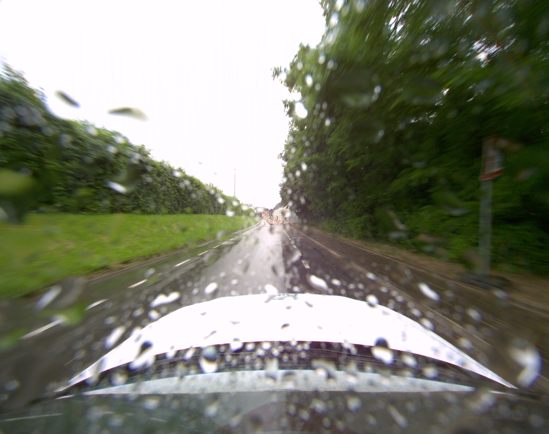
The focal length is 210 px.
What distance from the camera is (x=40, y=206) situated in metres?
7.95

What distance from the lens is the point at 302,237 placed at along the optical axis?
618 inches

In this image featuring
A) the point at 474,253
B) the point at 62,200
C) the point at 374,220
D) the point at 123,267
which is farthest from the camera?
the point at 374,220

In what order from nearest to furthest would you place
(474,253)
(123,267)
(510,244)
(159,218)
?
1. (510,244)
2. (474,253)
3. (123,267)
4. (159,218)

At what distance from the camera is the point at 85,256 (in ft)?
19.7

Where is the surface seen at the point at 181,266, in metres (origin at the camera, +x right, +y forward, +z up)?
(-3.06, 6.51, -1.58)

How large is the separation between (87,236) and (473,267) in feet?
37.3

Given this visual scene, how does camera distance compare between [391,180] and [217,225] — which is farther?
[217,225]

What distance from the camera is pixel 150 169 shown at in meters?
13.0

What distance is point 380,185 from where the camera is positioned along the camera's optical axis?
8.13 meters

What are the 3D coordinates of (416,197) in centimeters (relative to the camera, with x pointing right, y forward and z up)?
(483, 716, 64)

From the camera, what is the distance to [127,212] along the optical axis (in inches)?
463

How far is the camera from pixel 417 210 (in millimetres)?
7077

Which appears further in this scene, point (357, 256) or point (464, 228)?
point (357, 256)

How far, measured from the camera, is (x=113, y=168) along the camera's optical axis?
10284mm

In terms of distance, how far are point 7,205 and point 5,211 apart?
32 cm

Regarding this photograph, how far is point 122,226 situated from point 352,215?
10989 mm

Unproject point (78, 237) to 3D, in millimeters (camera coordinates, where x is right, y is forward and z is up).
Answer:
(-6414, 6592, -689)

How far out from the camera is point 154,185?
13.7 metres

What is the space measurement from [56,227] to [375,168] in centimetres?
1111

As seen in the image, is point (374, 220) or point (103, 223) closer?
point (103, 223)

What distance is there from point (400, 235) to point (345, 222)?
5497 mm

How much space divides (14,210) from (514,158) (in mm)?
13630
